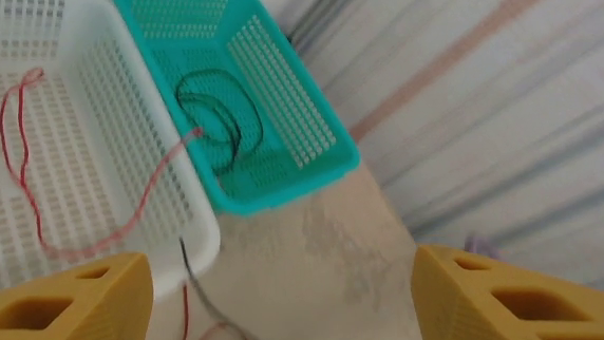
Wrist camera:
- Q: lateral offset of the white basket near column 120, row 97 from the end effector's fingertips. [centimetres] Reply in plain English.
- Something like 17.6 cm to the left.
- How much farther forward along the gripper's axis is the white basket near column 120, row 97 than the fingertips (centimetres)? Reply in plain English.
- Approx. 35.3 cm.
